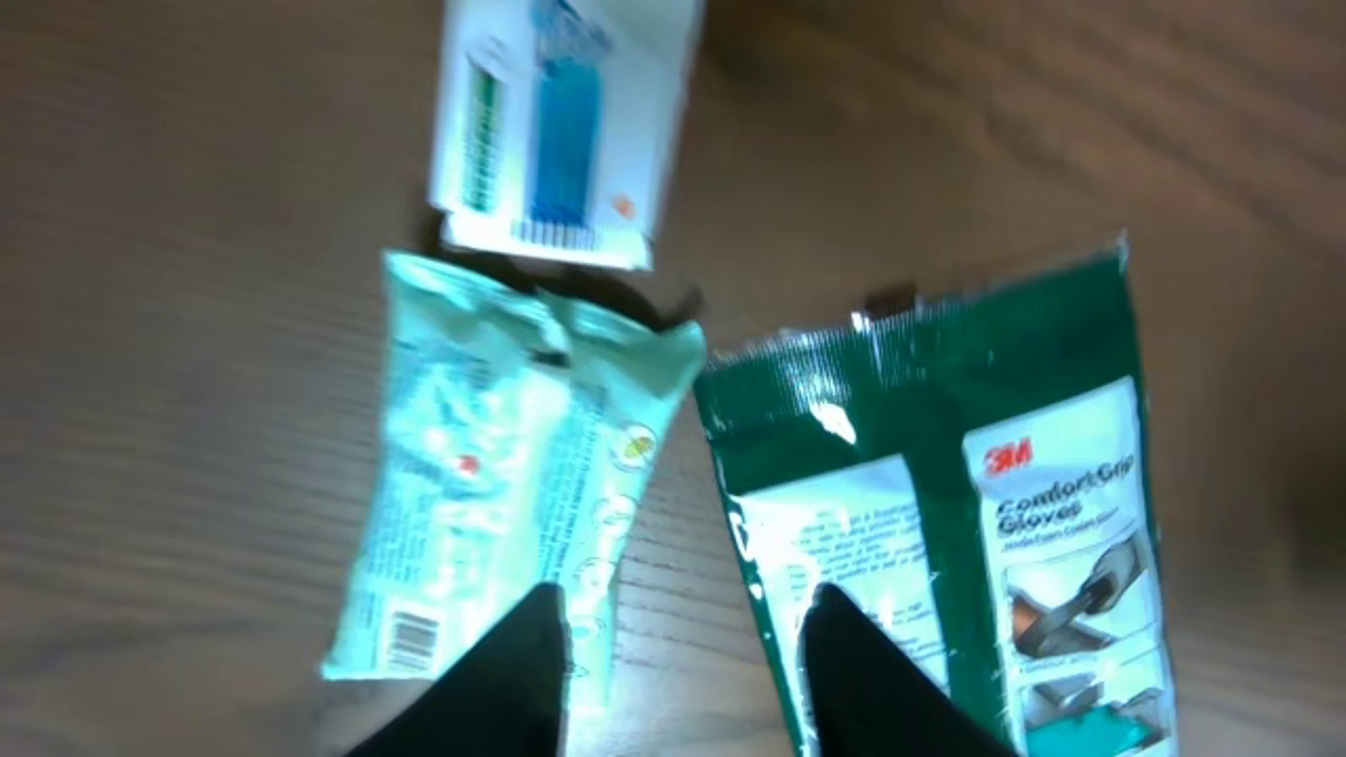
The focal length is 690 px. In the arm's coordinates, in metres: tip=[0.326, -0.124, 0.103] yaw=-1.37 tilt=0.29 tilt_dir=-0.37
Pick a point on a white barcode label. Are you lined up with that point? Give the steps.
White barcode label: pixel (413, 629)
Going straight down, the gripper lands at: (624, 443)
Error right in the picture: about -0.058 m
Error up in the picture: about -0.055 m
Picture right, in the arm's axes = (cos(yaw), sin(yaw)) = (cos(-1.37), sin(-1.37)) = (0.199, -0.980)
Picture up, in the arm's axes = (-sin(yaw), cos(yaw)) = (0.980, 0.199)
Move = error right * picture right + error up * picture up = -0.058 * (0.199, -0.980) + (-0.055) * (0.980, 0.199) = (-0.065, 0.046) m
Goal = tip + move = (0.326, -0.124) + (-0.065, 0.046) = (0.261, -0.078) m
Distance to move = sqrt((-0.065)^2 + 0.046^2) = 0.080 m
Lined up (within 0.02 m)? 0.080 >= 0.02, so no
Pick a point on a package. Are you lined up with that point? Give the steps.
Package: pixel (928, 432)
Going straight down, the gripper lands at: (624, 443)
Error right in the picture: about 0.092 m
Error up in the picture: about -0.005 m
Picture right, in the arm's axes = (cos(yaw), sin(yaw)) = (cos(-1.37), sin(-1.37)) = (0.199, -0.980)
Picture up, in the arm's axes = (-sin(yaw), cos(yaw)) = (0.980, 0.199)
Move = error right * picture right + error up * picture up = 0.092 * (0.199, -0.980) + (-0.005) * (0.980, 0.199) = (0.013, -0.091) m
Goal = tip + move = (0.326, -0.124) + (0.013, -0.091) = (0.339, -0.215) m
Distance to move = sqrt(0.013^2 + (-0.091)^2) = 0.092 m
Lined up (within 0.02 m)? 0.092 >= 0.02, so no
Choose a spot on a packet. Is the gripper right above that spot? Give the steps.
Packet: pixel (562, 74)
Going straight down, the gripper lands at: (624, 443)
Error right in the picture: about -0.014 m
Error up in the picture: about 0.088 m
Picture right, in the arm's axes = (cos(yaw), sin(yaw)) = (cos(-1.37), sin(-1.37)) = (0.199, -0.980)
Picture up, in the arm's axes = (-sin(yaw), cos(yaw)) = (0.980, 0.199)
Move = error right * picture right + error up * picture up = -0.014 * (0.199, -0.980) + 0.088 * (0.980, 0.199) = (0.083, 0.031) m
Goal = tip + move = (0.326, -0.124) + (0.083, 0.031) = (0.409, -0.093) m
Distance to move = sqrt(0.083^2 + 0.031^2) = 0.089 m
Lined up (within 0.02 m)? 0.089 >= 0.02, so no
